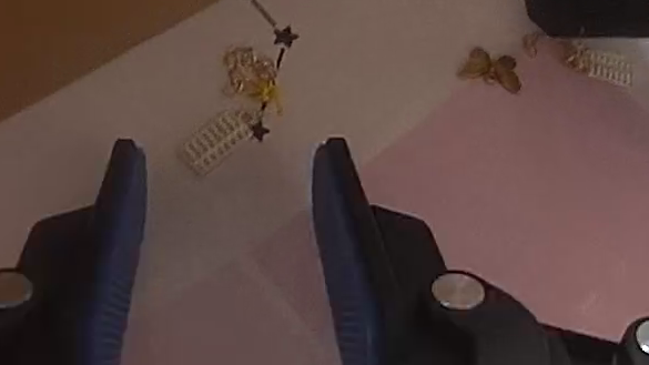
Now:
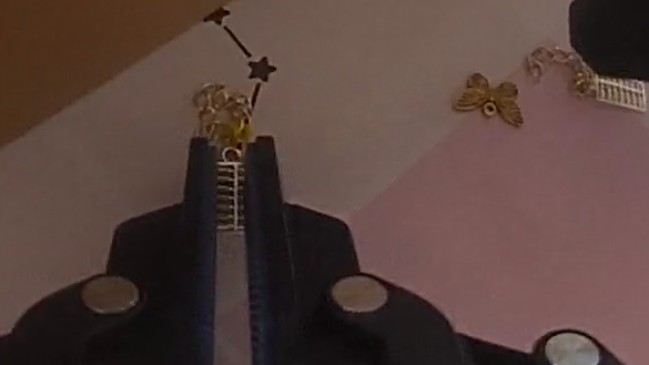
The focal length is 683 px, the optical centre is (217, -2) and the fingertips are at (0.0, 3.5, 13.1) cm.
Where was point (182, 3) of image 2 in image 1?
out of view
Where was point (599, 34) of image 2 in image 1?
[550, 8]
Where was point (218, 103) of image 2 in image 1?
[246, 63]
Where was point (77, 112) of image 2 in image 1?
[114, 80]
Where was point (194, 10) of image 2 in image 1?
out of view
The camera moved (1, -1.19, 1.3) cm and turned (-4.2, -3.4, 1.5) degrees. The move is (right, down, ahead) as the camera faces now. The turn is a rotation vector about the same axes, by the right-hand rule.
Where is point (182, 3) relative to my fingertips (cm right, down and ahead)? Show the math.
In image 1: out of view, so can't triangulate
Depth by eye ~ 14.3 cm
Right of the camera = (x - centre x) * depth / focal length = (182 - 217) * 14.3 / 683 = -0.7 cm
Down from the camera = (y - centre y) * depth / focal length = (3 - (-2)) * 14.3 / 683 = 0.1 cm
From the fingertips = (right, down, depth) - fingertips = (-0.7, 0.1, 14.3) - (0.0, 3.5, 13.1) = (-0.7, -3.4, 1.2) cm
Between the fingers? no
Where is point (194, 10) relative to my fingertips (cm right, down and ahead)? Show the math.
In image 1: out of view, so can't triangulate
Depth by eye ~ 15.0 cm
Right of the camera = (x - centre x) * depth / focal length = (194 - 217) * 15.0 / 683 = -0.5 cm
Down from the camera = (y - centre y) * depth / focal length = (10 - (-2)) * 15.0 / 683 = 0.3 cm
From the fingertips = (right, down, depth) - fingertips = (-0.5, 0.3, 15.0) - (0.0, 3.5, 13.1) = (-0.5, -3.2, 1.9) cm
Between the fingers? no
